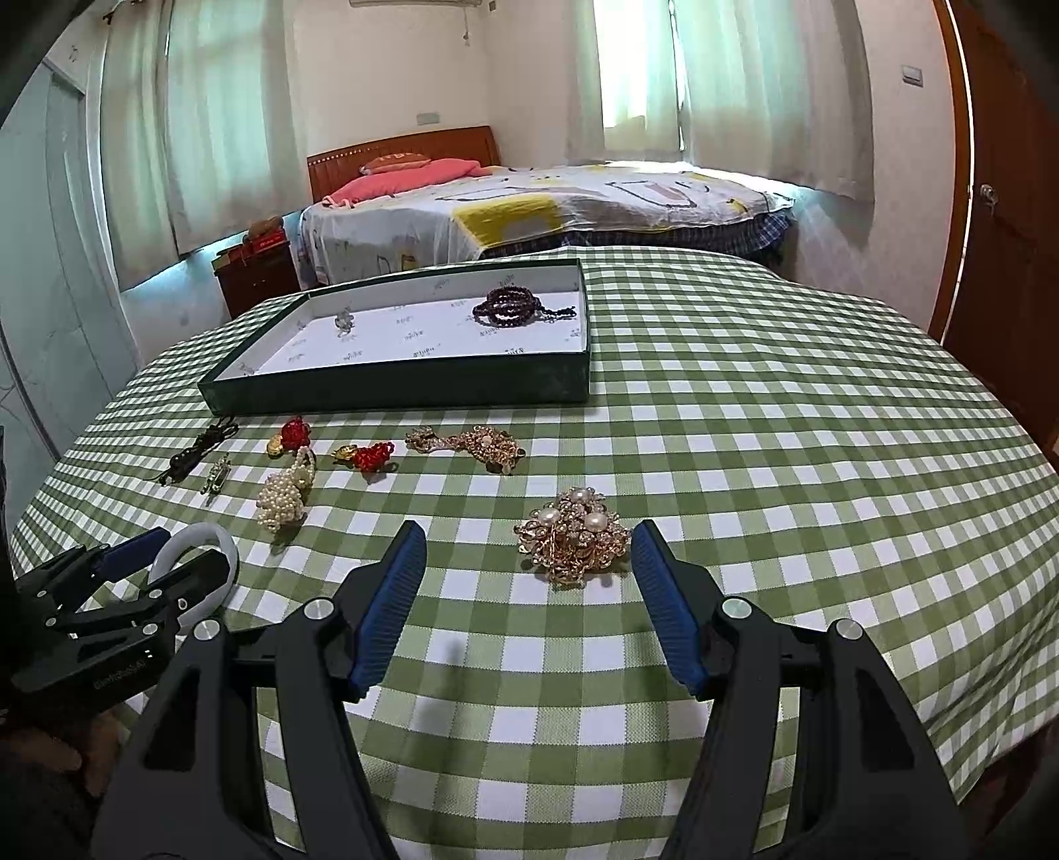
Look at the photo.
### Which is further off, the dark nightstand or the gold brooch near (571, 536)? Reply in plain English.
That would be the dark nightstand.

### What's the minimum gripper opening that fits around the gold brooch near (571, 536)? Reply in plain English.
3.6 centimeters or so.

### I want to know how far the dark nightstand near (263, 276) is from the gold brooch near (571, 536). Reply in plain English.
roughly 235.3 centimeters

